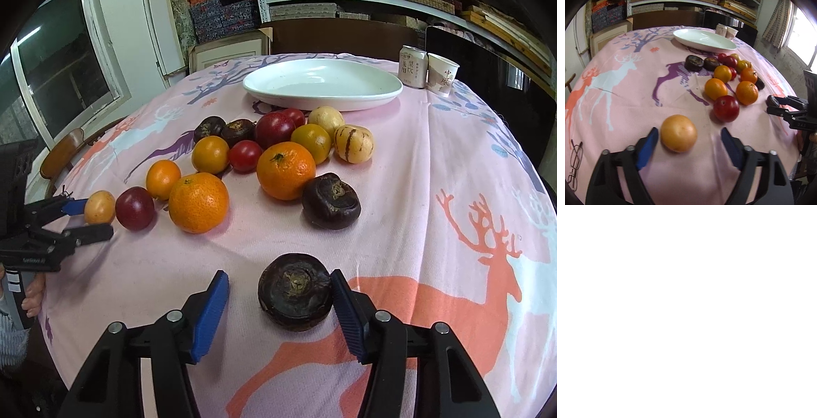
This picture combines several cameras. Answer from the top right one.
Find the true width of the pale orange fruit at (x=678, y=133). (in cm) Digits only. 4.4
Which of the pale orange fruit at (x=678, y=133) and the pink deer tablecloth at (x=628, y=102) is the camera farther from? pink deer tablecloth
